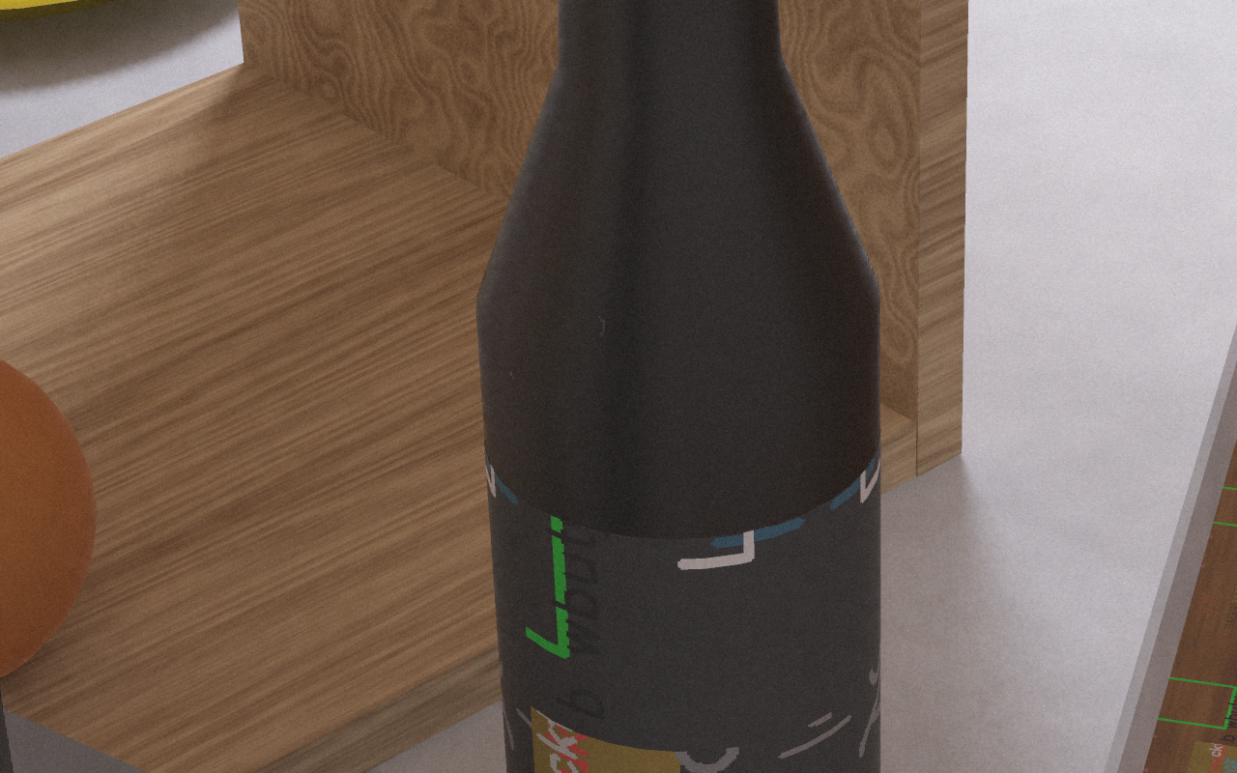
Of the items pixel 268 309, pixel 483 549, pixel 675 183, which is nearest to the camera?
pixel 675 183

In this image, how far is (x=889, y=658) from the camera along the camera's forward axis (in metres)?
0.682

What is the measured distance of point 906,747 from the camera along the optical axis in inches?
25.92

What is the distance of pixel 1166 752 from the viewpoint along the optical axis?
1.637 m

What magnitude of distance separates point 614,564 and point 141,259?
30.5 centimetres

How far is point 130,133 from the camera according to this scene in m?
0.852

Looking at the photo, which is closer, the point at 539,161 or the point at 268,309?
the point at 539,161

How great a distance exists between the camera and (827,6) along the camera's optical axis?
2.298ft

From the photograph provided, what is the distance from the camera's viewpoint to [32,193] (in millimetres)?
828

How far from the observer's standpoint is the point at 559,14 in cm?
50.1

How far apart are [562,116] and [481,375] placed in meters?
0.047

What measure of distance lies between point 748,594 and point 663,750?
30 mm

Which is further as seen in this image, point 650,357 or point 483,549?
point 483,549

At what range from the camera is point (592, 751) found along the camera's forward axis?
53.9 centimetres

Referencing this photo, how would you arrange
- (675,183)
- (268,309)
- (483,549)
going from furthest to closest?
(268,309), (483,549), (675,183)

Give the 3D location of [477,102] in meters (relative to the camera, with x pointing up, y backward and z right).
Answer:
(0.064, -0.809, -0.032)

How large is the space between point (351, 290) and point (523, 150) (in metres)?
0.053

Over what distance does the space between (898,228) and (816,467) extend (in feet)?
0.656

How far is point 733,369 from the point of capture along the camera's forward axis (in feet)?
1.647

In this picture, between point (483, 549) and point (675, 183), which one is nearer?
point (675, 183)

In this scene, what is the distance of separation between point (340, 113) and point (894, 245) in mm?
193

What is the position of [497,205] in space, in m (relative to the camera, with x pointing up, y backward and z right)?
(0.041, -0.814, -0.028)

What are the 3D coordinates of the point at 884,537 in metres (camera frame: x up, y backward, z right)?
(-0.030, -0.717, 0.054)
